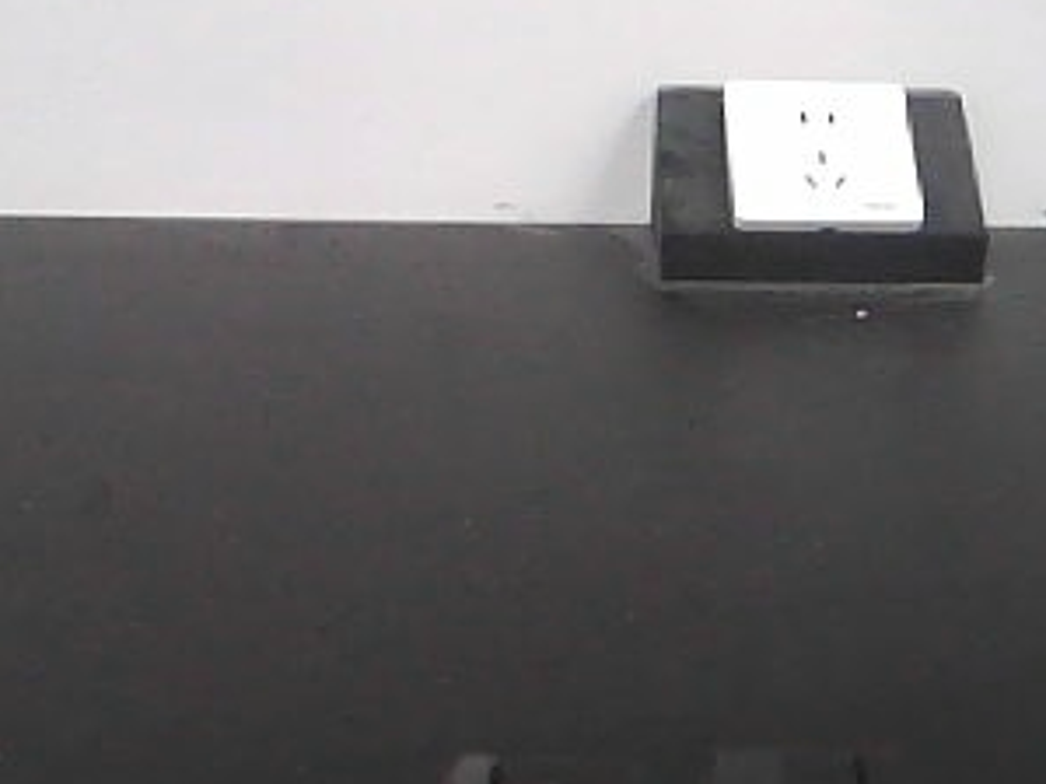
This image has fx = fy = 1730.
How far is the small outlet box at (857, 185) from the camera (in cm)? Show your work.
True size ≈ 14.5 cm
Edges: (655, 185), (977, 185)
Apparent size = 977 − 655 = 322 px
Distance = focal length × true size / apparent size = 1730 × 14.5 / 322 = 77.9 cm
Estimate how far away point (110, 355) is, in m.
0.649
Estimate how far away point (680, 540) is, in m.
0.529
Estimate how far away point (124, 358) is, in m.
0.649
